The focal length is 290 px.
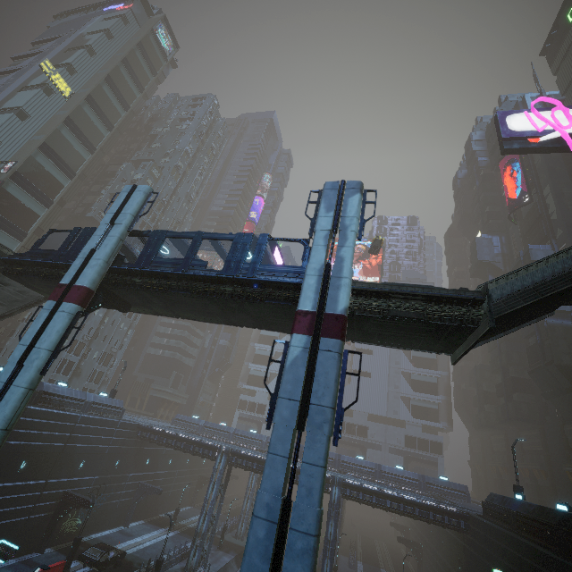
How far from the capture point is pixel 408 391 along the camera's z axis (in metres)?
69.8

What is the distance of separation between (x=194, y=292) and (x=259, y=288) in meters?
3.96

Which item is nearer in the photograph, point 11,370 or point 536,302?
point 536,302

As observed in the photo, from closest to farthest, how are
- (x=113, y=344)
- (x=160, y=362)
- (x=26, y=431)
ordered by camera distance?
(x=26, y=431)
(x=113, y=344)
(x=160, y=362)

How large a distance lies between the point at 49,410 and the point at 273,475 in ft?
95.2

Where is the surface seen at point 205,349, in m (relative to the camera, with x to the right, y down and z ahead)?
(-22.20, 17.29, 78.50)

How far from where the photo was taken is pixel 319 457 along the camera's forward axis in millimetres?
9484

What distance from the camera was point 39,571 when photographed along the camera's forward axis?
907 inches

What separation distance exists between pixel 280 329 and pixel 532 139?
112ft

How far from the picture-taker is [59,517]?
28344 mm

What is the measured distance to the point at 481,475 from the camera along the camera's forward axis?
59781 mm

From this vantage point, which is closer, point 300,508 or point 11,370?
point 300,508

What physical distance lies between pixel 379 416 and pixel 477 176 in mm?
63895

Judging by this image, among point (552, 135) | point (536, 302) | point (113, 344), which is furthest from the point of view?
point (113, 344)

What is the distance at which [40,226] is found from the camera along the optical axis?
141 ft

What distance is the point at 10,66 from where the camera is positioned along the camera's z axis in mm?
53188

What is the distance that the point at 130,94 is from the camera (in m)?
52.8

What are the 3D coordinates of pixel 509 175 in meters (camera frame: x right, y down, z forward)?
(46.23, -22.79, 59.06)

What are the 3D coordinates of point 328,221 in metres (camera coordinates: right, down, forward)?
(2.15, -3.29, 14.50)

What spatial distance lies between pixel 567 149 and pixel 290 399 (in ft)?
129

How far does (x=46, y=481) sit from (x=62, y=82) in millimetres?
53891

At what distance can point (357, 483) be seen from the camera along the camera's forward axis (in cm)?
3281

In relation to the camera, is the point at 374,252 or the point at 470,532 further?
the point at 374,252
